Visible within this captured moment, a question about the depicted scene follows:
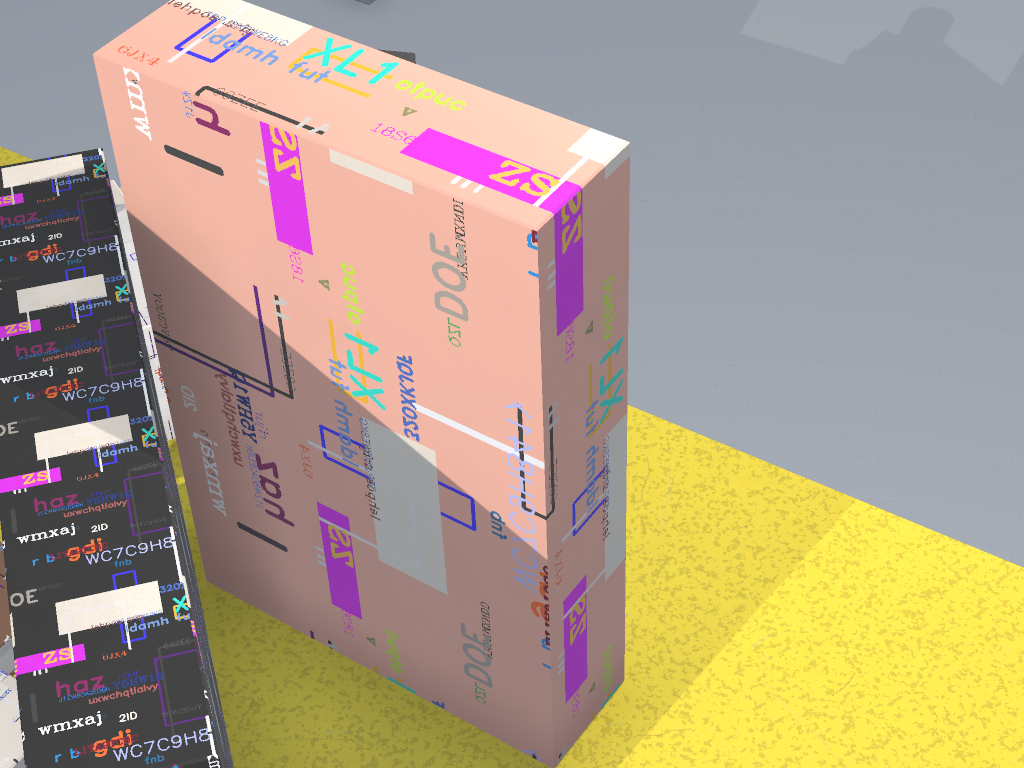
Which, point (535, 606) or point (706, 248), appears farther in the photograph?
point (706, 248)

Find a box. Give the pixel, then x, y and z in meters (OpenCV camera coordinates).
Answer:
(388, 354), at (-0.044, -0.011, 0.688)

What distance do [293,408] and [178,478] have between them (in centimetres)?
20.0

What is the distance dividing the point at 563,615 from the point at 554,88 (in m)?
1.904

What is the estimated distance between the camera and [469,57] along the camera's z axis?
2642mm

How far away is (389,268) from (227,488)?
0.196 metres

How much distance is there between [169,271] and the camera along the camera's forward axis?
739 mm

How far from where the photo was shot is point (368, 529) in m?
0.768

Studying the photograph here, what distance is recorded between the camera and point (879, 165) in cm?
243.2

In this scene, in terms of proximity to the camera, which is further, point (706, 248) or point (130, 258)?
point (706, 248)

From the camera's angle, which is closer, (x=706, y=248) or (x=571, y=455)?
(x=571, y=455)

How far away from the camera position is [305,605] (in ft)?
2.745

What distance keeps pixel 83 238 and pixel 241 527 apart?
0.169m

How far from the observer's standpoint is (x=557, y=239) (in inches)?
24.22

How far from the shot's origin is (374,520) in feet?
2.497

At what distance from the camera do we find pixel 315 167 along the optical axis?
2.124 feet

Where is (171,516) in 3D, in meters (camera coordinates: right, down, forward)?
(-0.108, 0.042, 0.608)

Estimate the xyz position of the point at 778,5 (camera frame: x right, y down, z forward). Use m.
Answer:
(0.377, -0.536, 2.712)
